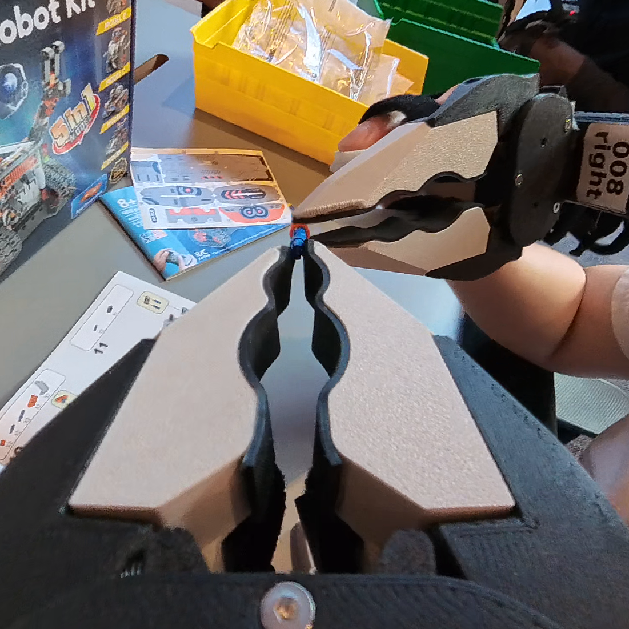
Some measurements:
Question: Compute the depth of the grey table at pixel 168,111 in camera coordinates.
Answer: 58.2 centimetres

Question: Can you tell if point 297,221 is closer to the camera than point 449,333?
Answer: Yes

Question: Find the distance between point 125,169 and point 317,273.
Answer: 44.5 centimetres

Question: Which object lies further away from the lens, point 588,288 or the yellow bin at pixel 287,99?
Answer: The yellow bin at pixel 287,99

